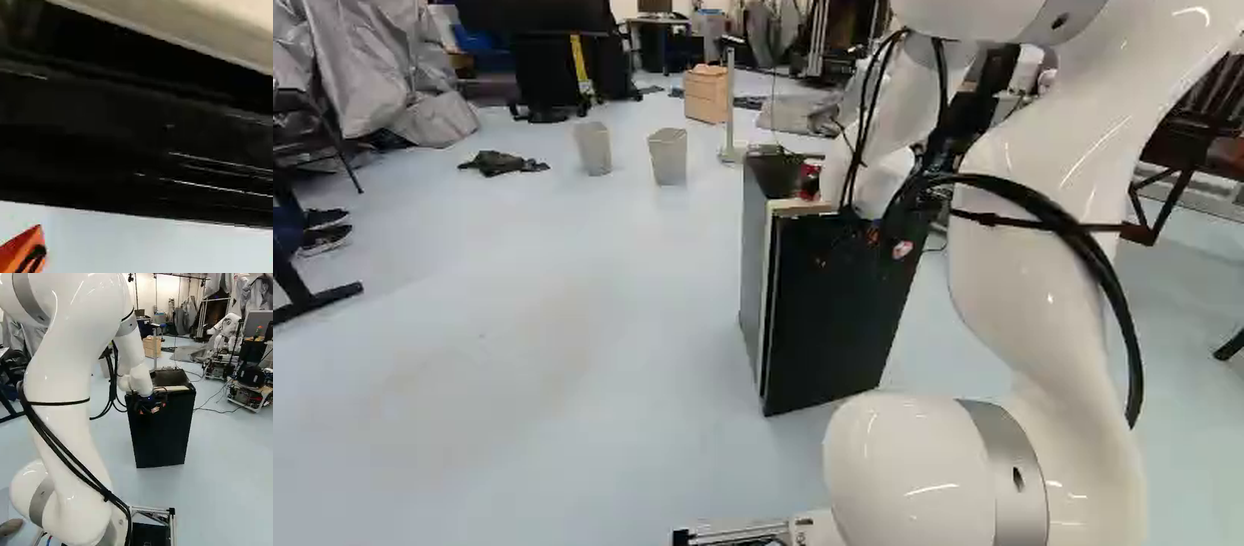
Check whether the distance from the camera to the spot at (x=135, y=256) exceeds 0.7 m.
Yes.
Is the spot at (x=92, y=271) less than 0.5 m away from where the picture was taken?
No.
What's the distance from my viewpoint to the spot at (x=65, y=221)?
0.830 m.
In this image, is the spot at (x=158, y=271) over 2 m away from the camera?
No.
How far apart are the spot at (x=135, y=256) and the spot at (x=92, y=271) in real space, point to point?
0.124 m.
